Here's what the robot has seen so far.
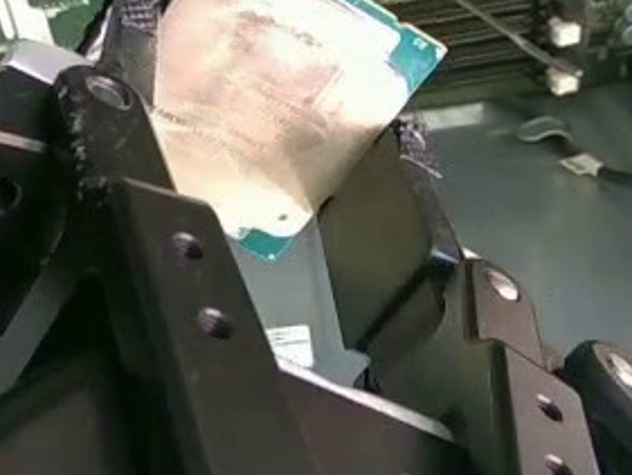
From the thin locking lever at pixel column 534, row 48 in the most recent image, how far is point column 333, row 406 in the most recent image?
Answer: They're about 261 mm apart.
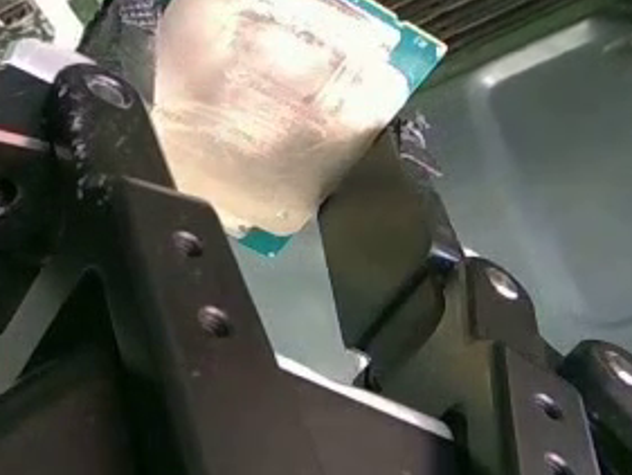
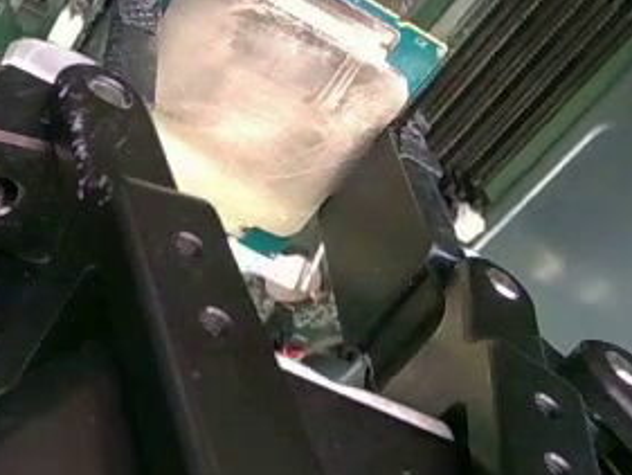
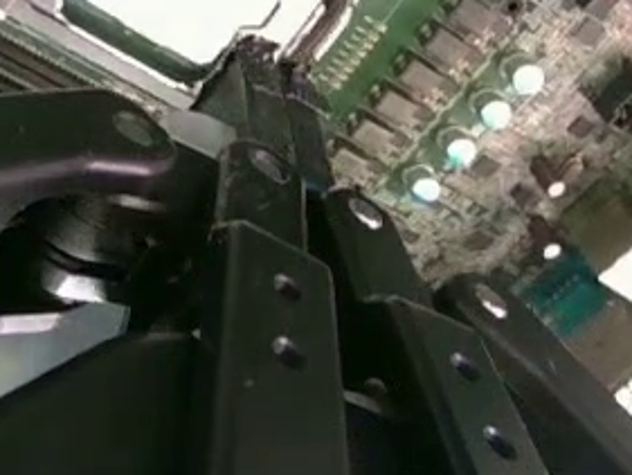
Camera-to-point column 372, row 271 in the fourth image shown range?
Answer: It's 114 mm away.
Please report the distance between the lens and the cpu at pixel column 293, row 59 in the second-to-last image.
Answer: 140 mm.
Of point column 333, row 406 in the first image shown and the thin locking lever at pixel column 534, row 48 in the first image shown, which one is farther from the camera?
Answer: The thin locking lever at pixel column 534, row 48 in the first image shown, it's more distant.
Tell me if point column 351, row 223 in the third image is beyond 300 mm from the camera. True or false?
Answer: False
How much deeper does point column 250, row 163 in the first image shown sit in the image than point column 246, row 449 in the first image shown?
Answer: The gap is 82 mm.
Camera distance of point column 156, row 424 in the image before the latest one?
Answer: I'd estimate 70 mm.
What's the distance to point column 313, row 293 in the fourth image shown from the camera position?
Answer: About 96 mm.
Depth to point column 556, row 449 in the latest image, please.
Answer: 108 mm from the camera.
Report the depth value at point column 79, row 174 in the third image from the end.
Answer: About 95 mm.
